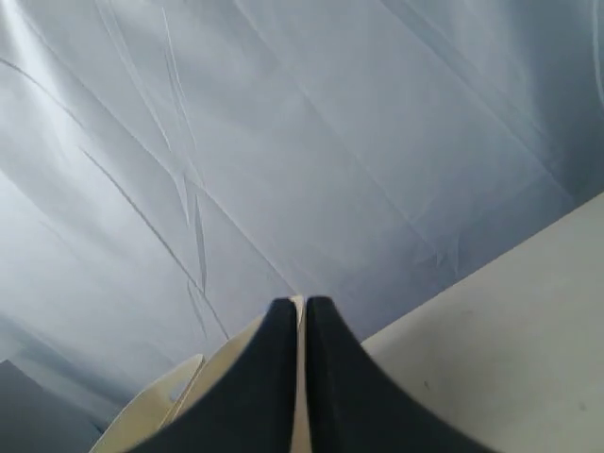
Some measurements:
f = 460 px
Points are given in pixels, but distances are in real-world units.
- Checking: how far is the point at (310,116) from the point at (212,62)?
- 0.175 m
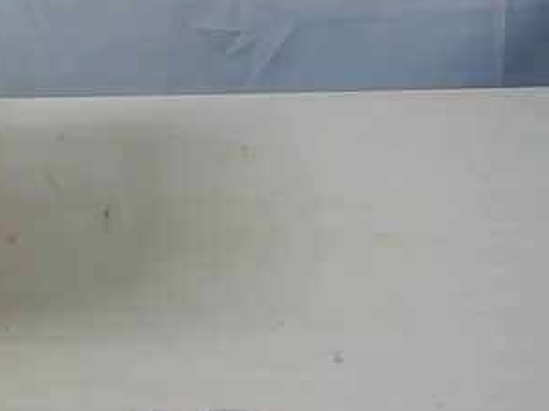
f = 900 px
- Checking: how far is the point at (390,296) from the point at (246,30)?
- 0.368 m
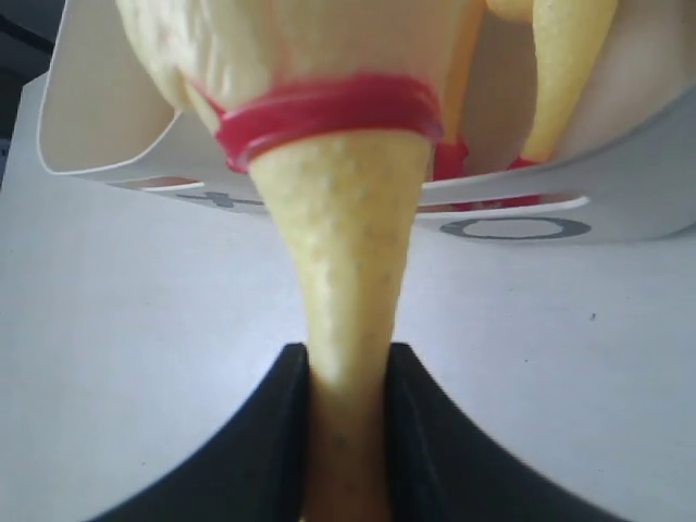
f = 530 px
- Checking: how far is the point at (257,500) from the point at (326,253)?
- 0.048 m
